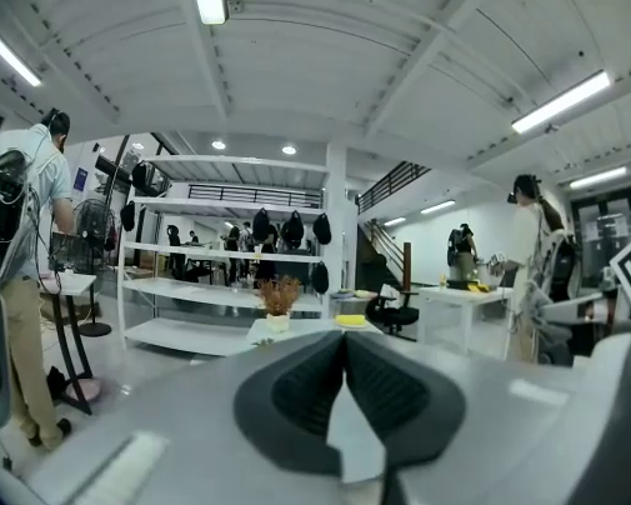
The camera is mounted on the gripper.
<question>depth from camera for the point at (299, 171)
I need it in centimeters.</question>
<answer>~173.2 cm</answer>
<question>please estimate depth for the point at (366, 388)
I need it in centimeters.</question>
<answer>~8.1 cm</answer>
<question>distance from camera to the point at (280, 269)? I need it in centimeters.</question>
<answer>~217.7 cm</answer>
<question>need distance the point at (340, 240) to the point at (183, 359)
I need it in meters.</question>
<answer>~1.897 m</answer>
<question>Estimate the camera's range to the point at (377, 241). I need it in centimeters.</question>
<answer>~567.0 cm</answer>
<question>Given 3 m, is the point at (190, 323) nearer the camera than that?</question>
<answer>yes</answer>
